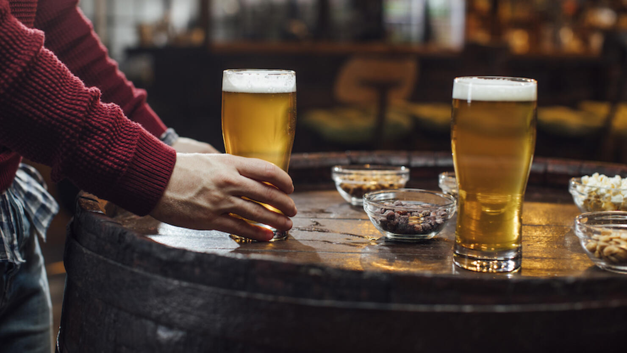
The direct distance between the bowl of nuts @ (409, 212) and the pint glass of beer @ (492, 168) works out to 5 inches.
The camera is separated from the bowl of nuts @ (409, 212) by 34 inches.
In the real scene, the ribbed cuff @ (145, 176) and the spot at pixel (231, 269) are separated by 6 inches, point to point.
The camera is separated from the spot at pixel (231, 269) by 26 inches.
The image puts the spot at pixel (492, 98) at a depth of 29 inches.
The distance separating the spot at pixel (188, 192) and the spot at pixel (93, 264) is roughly 4 inches.
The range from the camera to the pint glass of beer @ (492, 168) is 30 inches.
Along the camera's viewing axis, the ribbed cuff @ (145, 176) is 31 inches out.
